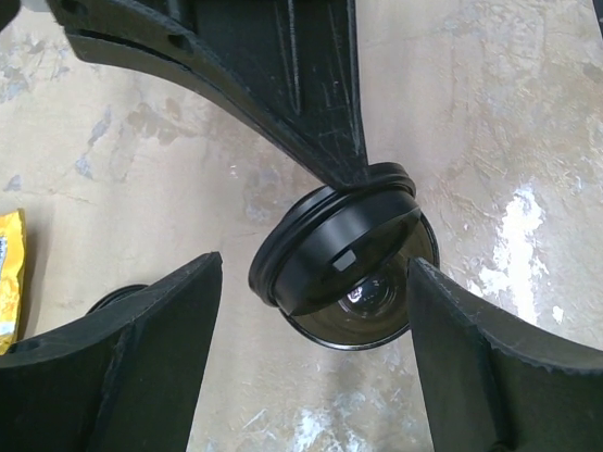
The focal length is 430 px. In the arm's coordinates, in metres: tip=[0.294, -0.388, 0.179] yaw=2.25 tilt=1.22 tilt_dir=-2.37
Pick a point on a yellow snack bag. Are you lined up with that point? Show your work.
Yellow snack bag: at (1, 233)
Spot straight below the gripper: (325, 279)
Gap right in the picture ~ -0.296 m
Gap up in the picture ~ 0.066 m
Picture right, in the arm's axes = (cos(yaw), sin(yaw)) = (cos(2.25), sin(2.25)) = (-0.628, 0.778)
Picture up, in the arm's axes = (-sin(yaw), cos(yaw)) = (-0.778, -0.628)
Move = gap right * picture right + gap up * picture up = -0.296 * (-0.628, 0.778) + 0.066 * (-0.778, -0.628) = (0.135, -0.272) m
Goal = tip + move = (0.294, -0.388) + (0.135, -0.272) = (0.429, -0.660) m
Length of the move = sqrt(0.135**2 + (-0.272)**2) = 0.304 m
Lined up (within 0.02 m)? 0.304 >= 0.02, so no
